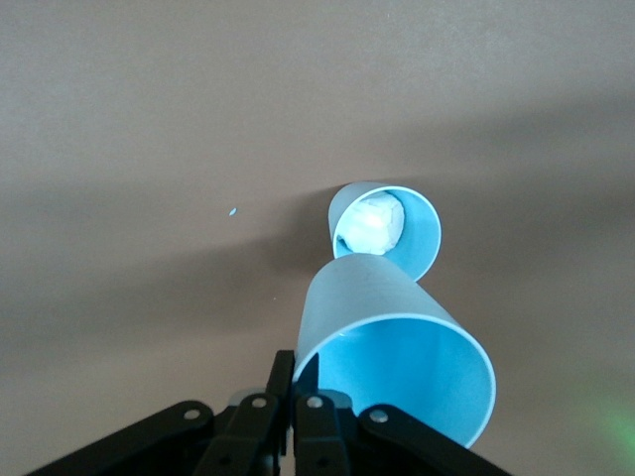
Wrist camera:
Taking depth into account, the carried cup at (397, 362) and point (283, 220) are 167 millimeters apart.
The camera is separated from the carried cup at (397, 362) by 204 millimeters.
Depth comparison of point (283, 220) and point (304, 415): the farther is point (283, 220).
The real-world distance between point (102, 198) and point (304, 415) is approximately 270 millimeters.
Of the two, point (150, 165) and point (328, 370), the one nearest the camera is point (328, 370).
From the viewpoint of this photo, point (428, 359) is 188 millimeters away.
Measured in 3D, the distance from point (328, 370) to point (428, 359) is 51 millimeters.
